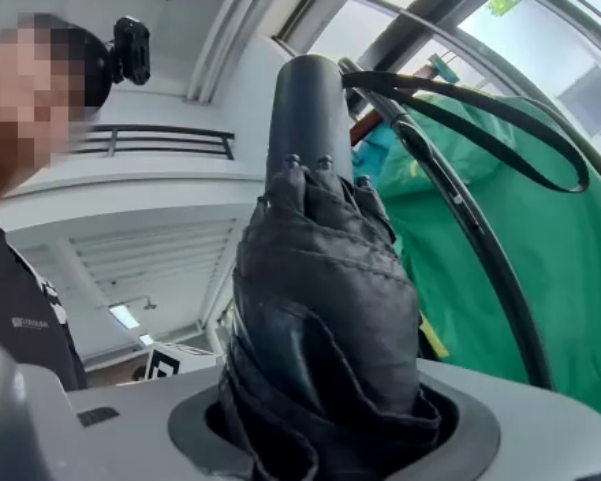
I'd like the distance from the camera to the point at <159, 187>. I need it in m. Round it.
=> It's about 1.52 metres away.
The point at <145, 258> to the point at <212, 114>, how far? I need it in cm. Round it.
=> About 216 centimetres apart.
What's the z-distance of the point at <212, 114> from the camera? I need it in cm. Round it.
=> About 275 centimetres from the camera.
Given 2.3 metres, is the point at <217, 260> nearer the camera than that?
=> no
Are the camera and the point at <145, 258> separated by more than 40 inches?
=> yes
